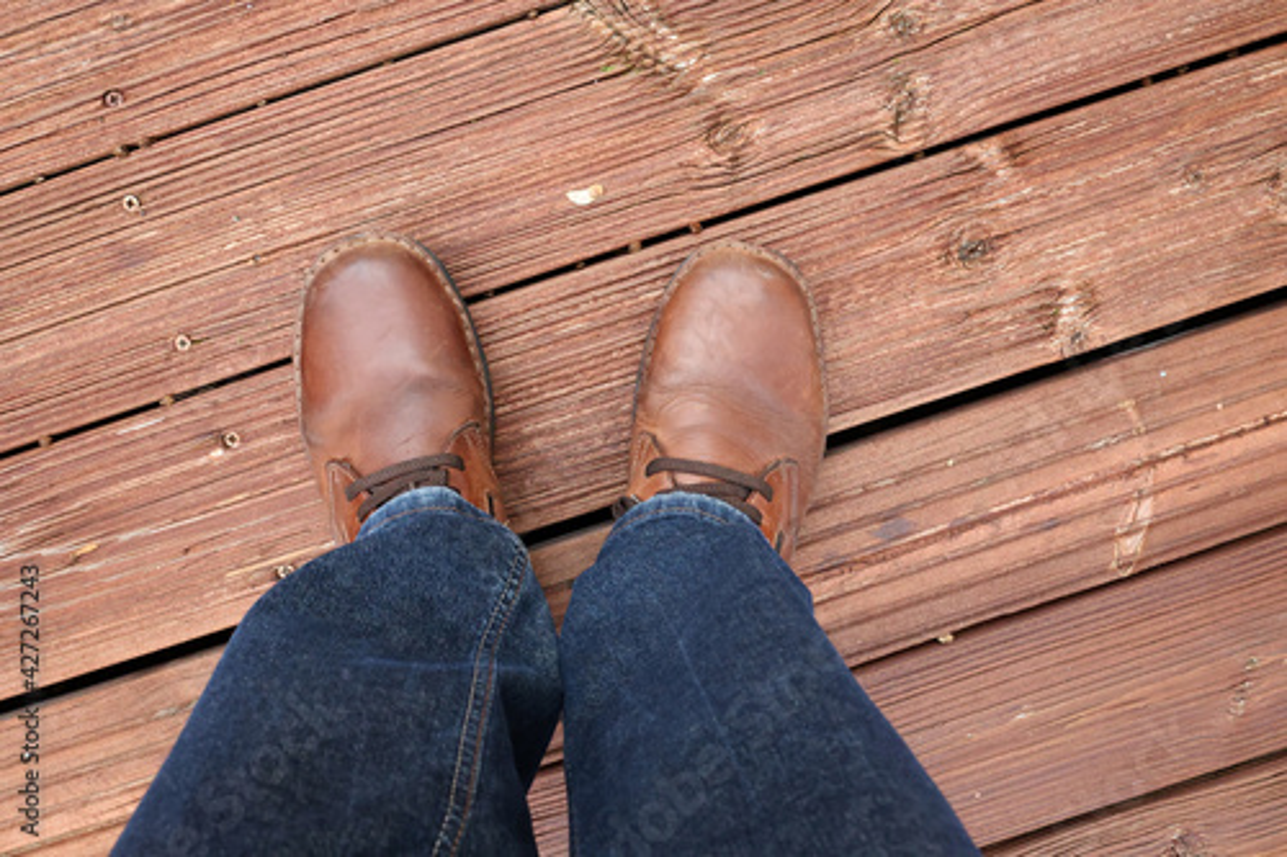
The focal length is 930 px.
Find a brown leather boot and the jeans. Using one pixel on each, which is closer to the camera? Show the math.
Brown leather boot: at (734, 389), depth ≈ 58.3 cm
Jeans: at (485, 698), depth ≈ 42.0 cm
Compare the depths: 42.0 < 58.3
Answer: jeans
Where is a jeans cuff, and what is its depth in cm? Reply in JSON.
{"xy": [423, 508], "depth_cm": 51.9}
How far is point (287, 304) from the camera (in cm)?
57.7
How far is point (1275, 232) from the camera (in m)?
0.573
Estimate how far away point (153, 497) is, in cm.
58.7
